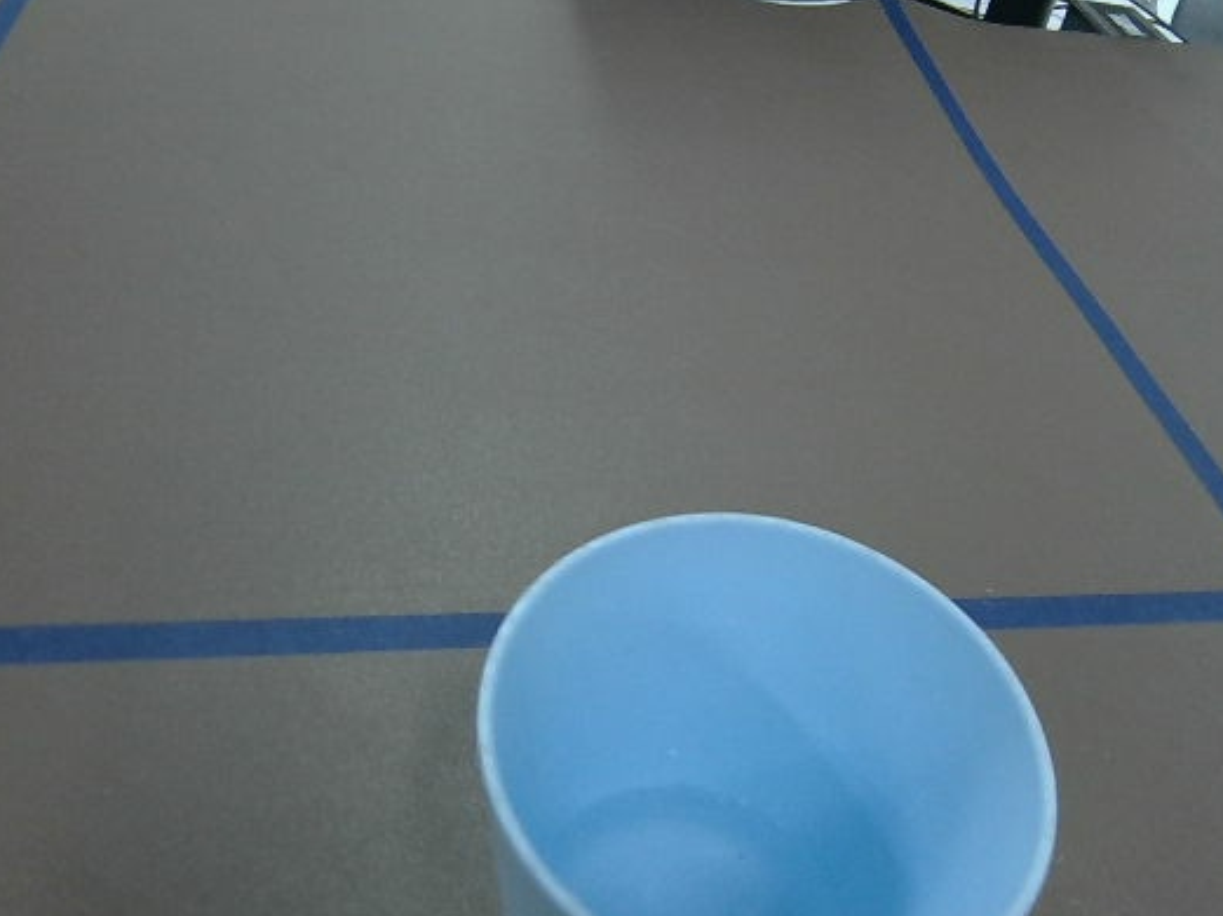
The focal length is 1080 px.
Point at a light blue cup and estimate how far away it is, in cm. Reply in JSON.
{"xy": [771, 780], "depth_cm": 20.1}
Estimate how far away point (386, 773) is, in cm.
22.2
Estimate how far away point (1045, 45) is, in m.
0.56
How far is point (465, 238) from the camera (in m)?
0.36
